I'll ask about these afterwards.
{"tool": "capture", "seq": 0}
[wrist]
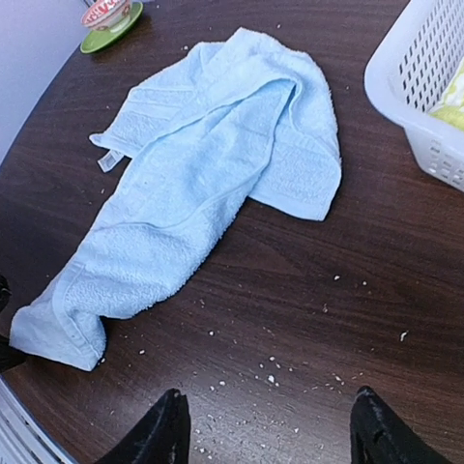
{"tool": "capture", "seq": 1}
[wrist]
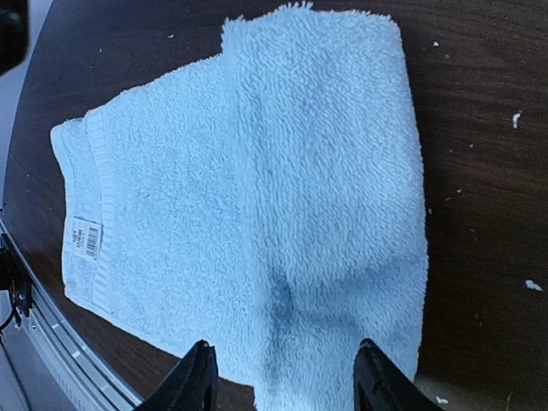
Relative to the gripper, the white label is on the left.
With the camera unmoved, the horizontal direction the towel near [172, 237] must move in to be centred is right.
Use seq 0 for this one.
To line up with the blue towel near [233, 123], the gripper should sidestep left.
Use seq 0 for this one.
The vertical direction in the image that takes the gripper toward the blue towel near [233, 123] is up.
